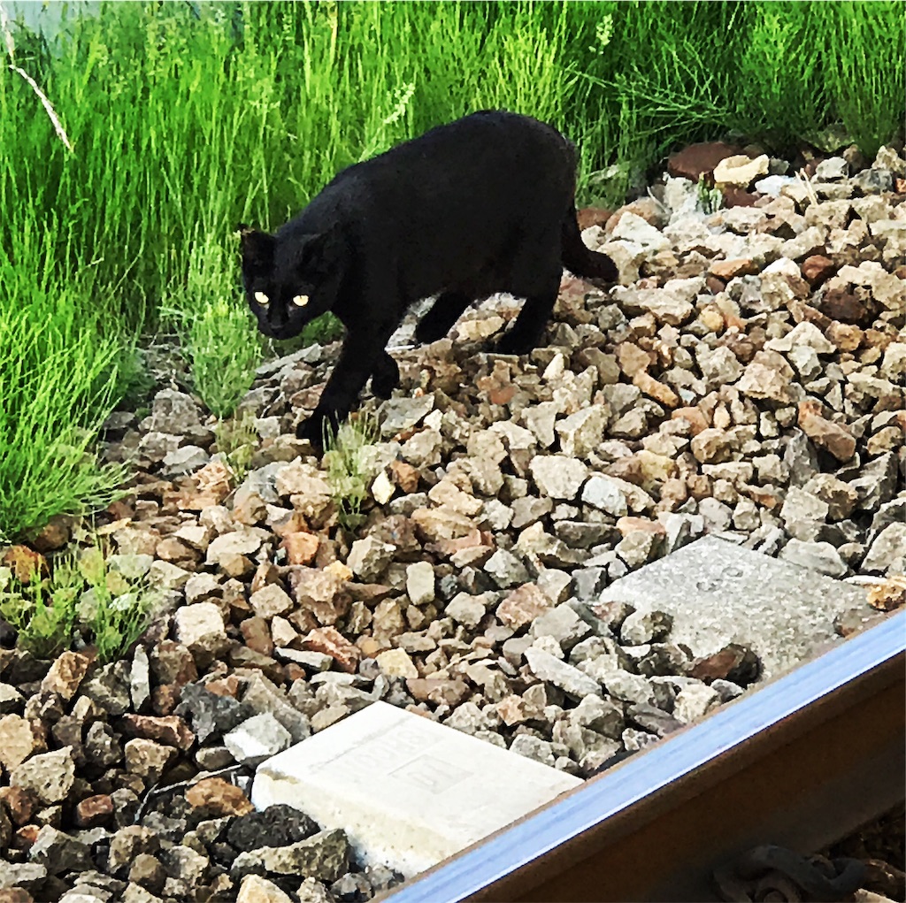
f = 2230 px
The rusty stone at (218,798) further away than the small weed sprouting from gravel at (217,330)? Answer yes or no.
No
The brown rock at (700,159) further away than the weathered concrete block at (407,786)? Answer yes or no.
Yes
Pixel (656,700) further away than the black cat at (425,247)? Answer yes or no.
No
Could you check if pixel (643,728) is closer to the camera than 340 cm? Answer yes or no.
Yes
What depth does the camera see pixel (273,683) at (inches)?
90.1 in
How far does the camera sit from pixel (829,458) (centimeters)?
271.5 cm
